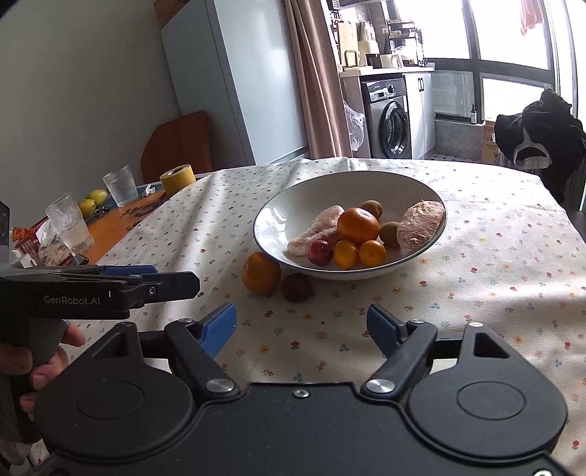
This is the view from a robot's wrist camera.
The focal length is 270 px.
In a photo editor, should I drag the yellow tape roll right or left to bring it horizontally closer to the orange at x=357, y=227?
Answer: Right.
If the robot pushed the dark brown fruit at x=296, y=286 sideways toward the yellow tape roll, would it push to the left or right, as seen by the camera?
Answer: Left.
If the photo is trimmed a little at a time from the top, which of the dark brown fruit at x=296, y=286 or the yellow tape roll gets cut off first?
Answer: The yellow tape roll.
Reading the picture as a north-up map, is the yellow tape roll further south than the dark brown fruit at x=296, y=286?
Answer: No.
